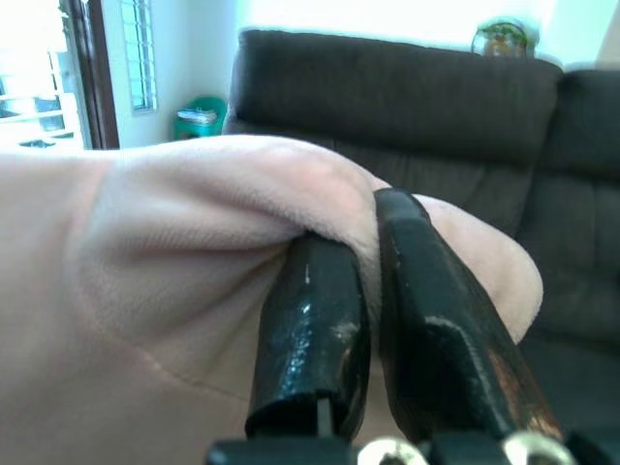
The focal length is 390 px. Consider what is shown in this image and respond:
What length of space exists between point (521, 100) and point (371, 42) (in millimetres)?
316

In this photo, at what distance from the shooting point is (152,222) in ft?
0.26

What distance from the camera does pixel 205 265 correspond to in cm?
7.7

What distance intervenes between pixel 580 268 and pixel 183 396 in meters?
0.89

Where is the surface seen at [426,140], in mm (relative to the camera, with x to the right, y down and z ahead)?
(241, -170, 799)

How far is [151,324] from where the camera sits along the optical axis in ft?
0.26

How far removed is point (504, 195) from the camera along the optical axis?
0.80m

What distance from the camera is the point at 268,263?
7.6 centimetres

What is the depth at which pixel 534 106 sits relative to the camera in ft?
2.48

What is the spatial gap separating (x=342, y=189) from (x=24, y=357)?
7.8cm

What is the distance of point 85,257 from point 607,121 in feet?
3.01

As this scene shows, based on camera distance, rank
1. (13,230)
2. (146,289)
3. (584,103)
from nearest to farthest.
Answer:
(146,289), (13,230), (584,103)

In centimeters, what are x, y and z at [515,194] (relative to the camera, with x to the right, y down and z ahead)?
(42.6, -6.1, 79.8)

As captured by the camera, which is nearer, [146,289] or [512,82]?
[146,289]

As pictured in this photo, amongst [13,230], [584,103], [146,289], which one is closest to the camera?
[146,289]

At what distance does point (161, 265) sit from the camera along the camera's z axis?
0.08m

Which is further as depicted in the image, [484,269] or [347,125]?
[347,125]

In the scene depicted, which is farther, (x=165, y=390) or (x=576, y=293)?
(x=576, y=293)

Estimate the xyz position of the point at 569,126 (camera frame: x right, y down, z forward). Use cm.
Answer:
(51.0, -19.1, 76.0)

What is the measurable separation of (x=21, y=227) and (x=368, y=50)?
2.601ft

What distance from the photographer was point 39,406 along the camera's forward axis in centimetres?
8.6

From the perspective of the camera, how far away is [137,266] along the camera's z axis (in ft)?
0.26
